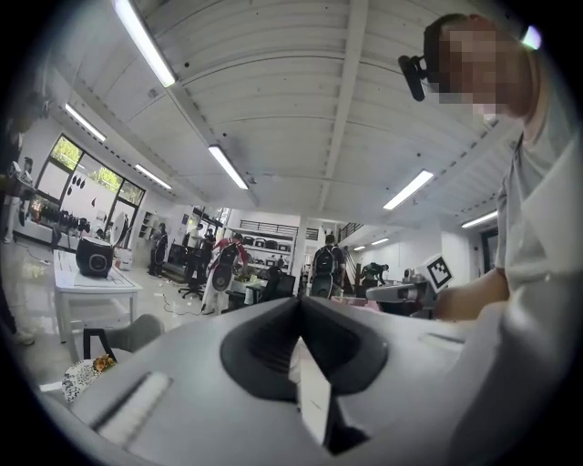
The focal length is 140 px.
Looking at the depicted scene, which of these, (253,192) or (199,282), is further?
(253,192)

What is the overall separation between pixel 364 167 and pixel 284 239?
7.674ft

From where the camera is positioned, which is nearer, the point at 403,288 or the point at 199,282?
the point at 403,288

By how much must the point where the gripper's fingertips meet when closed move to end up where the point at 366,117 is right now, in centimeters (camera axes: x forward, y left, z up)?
(110.6, -84.8, 137.2)

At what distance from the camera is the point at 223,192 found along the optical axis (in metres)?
3.710

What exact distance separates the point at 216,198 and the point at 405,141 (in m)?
5.036

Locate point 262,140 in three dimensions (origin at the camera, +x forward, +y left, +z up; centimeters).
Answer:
(185.9, 46.5, 138.3)

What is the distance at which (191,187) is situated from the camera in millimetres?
3372

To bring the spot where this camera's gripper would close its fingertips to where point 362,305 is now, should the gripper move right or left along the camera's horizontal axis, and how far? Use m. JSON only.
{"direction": "right", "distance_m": 0.374}

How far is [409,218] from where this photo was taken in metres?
3.287

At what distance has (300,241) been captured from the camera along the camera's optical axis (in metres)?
3.701

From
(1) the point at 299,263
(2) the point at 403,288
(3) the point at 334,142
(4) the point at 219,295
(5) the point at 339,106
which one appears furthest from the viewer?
(1) the point at 299,263

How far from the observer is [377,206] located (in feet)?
10.207

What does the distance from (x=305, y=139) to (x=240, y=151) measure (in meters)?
1.160

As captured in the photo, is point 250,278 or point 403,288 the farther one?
point 250,278

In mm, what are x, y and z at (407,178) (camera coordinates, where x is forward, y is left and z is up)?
(1949, -2046, 928)

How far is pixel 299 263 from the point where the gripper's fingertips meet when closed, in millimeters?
3535

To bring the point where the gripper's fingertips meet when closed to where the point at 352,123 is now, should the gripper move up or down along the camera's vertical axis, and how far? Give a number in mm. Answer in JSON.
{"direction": "up", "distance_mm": 1360}

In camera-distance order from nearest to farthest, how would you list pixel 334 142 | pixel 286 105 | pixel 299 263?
pixel 286 105 < pixel 334 142 < pixel 299 263

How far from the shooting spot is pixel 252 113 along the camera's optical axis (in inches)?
55.18

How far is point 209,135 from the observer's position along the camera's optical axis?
1.677 meters

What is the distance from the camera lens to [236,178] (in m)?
2.329

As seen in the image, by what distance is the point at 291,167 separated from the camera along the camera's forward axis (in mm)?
2389

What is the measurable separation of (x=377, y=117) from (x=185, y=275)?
4.171 m

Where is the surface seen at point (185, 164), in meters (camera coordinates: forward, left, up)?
(2.498, 2.480, 1.531)

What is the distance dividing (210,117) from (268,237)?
2.736m

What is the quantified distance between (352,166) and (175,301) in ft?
13.217
